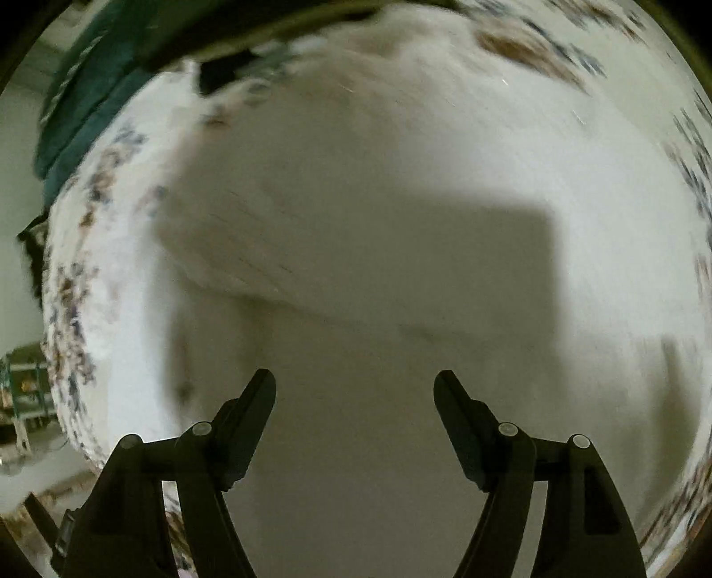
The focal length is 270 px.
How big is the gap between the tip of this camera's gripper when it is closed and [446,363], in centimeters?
5.4

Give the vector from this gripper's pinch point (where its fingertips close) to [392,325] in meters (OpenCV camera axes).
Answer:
(0.020, -0.024, 0.029)

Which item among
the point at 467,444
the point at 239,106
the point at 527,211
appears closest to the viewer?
the point at 467,444

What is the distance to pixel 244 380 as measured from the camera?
0.173m

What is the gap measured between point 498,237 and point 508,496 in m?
0.144

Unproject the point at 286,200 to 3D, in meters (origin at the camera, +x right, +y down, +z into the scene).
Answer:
(-0.049, -0.074, 0.181)

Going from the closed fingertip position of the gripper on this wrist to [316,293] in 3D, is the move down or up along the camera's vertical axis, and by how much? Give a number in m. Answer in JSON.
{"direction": "up", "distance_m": 0.043}

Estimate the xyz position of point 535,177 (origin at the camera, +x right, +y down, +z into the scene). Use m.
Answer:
(0.123, -0.087, 0.143)

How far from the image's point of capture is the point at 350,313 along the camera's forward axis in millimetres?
165

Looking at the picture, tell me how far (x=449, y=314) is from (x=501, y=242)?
0.056 m

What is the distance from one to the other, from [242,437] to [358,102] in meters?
0.230

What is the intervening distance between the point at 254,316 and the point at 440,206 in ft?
0.462

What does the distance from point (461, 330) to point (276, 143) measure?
0.645ft

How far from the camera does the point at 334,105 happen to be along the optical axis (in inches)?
7.07

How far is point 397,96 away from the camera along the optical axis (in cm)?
17.0

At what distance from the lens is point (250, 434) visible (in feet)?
0.268

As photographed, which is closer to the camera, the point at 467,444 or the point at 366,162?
the point at 467,444

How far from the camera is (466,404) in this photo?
83 mm

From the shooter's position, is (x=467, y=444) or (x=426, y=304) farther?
(x=426, y=304)

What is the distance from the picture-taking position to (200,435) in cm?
6.5

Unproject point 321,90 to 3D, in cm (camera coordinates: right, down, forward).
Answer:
(-3.0, -18.6, 18.4)

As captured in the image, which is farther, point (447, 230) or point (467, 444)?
point (447, 230)

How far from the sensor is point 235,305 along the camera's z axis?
7.12 inches

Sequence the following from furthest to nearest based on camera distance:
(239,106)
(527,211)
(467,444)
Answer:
1. (239,106)
2. (527,211)
3. (467,444)

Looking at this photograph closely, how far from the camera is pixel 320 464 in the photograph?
154mm

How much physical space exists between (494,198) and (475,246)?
3.6 centimetres

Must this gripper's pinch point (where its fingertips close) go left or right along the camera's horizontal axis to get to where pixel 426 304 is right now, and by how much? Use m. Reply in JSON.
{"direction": "right", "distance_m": 0.040}
